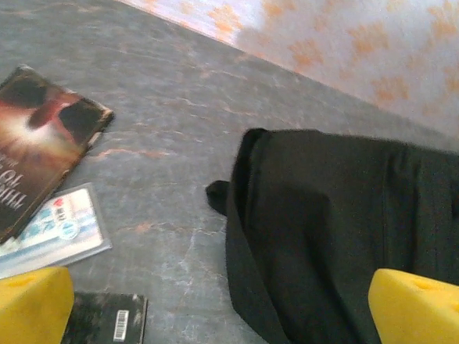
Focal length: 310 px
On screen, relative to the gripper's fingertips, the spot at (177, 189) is higher.
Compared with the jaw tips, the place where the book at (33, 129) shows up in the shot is higher.
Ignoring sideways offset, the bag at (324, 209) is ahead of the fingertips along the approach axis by 18.1 centimeters.
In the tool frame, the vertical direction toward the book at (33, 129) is down.
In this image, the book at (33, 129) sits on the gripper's left.
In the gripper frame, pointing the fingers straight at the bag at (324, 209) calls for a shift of 10.0 centimeters right and 9.4 centimeters down.
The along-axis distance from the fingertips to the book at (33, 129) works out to 29.9 centimeters.
